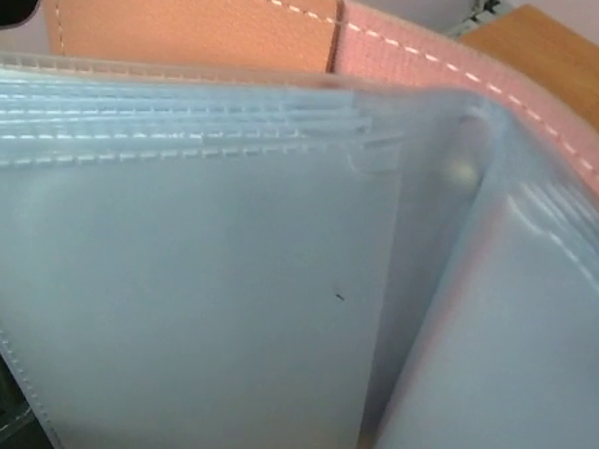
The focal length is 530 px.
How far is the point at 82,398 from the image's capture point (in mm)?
79

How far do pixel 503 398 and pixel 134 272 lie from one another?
0.051 meters

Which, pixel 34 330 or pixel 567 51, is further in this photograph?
pixel 567 51

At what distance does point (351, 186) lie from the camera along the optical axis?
6.3 cm

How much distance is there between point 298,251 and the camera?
0.068 metres

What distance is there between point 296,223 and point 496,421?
40mm

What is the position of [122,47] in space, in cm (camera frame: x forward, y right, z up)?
(9.6, -3.2, 3.2)

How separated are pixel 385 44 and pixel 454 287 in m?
0.035

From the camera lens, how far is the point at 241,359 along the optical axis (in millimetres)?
78

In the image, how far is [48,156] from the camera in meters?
0.057

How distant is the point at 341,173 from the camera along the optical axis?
0.062m

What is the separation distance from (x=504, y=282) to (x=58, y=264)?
5.5 cm

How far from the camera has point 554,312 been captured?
61 mm

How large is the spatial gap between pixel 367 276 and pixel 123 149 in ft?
0.117

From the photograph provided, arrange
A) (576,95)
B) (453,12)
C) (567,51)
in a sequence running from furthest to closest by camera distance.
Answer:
(453,12), (567,51), (576,95)

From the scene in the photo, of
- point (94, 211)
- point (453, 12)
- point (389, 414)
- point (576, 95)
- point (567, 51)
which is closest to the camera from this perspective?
point (94, 211)

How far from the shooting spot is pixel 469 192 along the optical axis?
6.8cm

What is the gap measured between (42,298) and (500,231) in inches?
2.30

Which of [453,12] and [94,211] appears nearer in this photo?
[94,211]

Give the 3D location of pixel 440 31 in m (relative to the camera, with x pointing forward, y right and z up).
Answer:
(0.759, 0.202, 0.276)

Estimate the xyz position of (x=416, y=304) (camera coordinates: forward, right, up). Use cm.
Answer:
(7.8, 1.7, -1.2)

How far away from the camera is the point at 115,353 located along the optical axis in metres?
0.074
